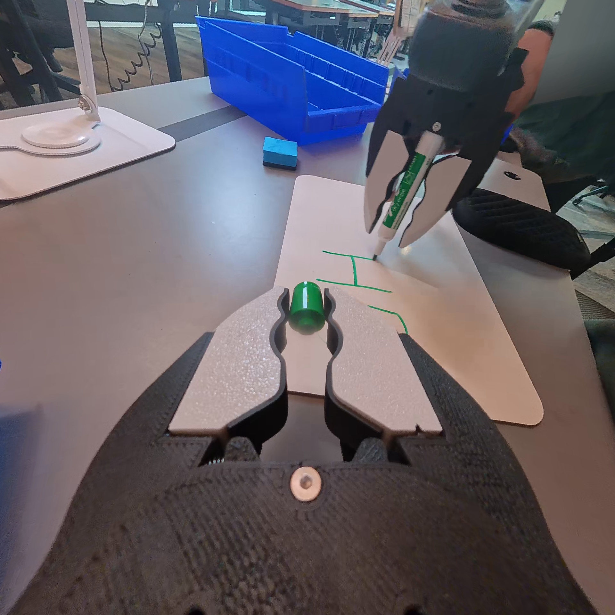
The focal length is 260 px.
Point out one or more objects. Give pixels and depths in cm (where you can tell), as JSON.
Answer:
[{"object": "blue plastic bin", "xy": [292, 83], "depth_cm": 37.6}, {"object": "blue eraser", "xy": [279, 153], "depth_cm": 36.3}, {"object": "white whiteboard", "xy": [416, 332]}]

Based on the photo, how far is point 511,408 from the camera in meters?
0.20

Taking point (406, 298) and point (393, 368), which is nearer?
point (393, 368)

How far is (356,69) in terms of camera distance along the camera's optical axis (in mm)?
501

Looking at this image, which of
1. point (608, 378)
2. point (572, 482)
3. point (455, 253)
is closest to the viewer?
point (572, 482)

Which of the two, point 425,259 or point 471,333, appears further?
point 425,259

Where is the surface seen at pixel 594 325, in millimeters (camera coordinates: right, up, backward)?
(308, -19, -277)

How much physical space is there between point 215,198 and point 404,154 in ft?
0.69

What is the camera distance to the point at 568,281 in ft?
1.08

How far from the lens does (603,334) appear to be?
0.868ft

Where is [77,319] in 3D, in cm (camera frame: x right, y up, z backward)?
(-16.7, -0.8, -18.7)

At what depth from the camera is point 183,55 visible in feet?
9.77

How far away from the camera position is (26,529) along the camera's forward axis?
0.12m

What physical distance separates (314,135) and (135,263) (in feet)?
1.21

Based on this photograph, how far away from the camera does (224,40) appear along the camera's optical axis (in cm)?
42.7

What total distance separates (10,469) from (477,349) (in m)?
0.32

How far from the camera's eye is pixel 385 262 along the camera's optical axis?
0.29m

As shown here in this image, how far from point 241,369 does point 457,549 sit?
0.06m
